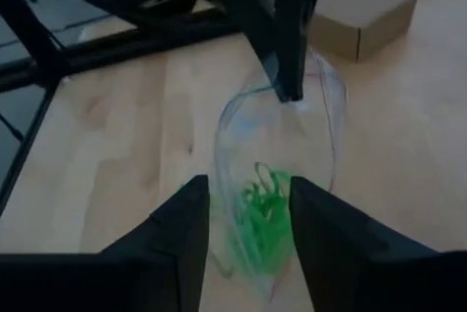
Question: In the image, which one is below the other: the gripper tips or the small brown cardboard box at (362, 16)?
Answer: the gripper tips

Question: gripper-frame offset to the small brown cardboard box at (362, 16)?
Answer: 17.4 cm to the right, 5.6 cm up, 33.4 cm forward

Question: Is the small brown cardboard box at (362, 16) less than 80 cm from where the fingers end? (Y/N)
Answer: Y

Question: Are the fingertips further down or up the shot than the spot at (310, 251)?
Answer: up

